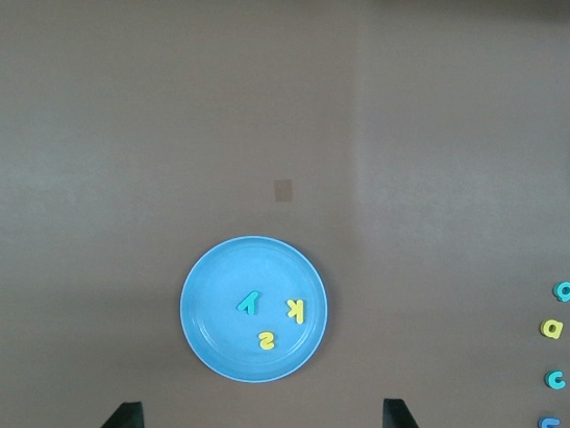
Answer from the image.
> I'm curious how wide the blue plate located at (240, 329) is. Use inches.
7.8
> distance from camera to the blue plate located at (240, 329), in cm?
56.4
